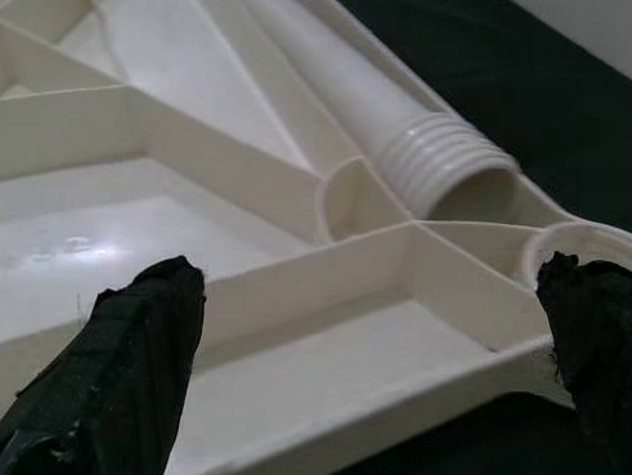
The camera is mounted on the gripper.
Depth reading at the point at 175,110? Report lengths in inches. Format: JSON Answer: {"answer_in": 8.2}
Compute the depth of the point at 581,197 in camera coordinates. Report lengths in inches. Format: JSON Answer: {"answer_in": 8.9}
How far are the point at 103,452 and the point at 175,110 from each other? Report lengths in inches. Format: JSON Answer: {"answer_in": 6.6}
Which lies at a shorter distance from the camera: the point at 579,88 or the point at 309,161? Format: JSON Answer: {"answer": "point at 309,161"}
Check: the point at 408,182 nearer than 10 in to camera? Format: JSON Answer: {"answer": true}
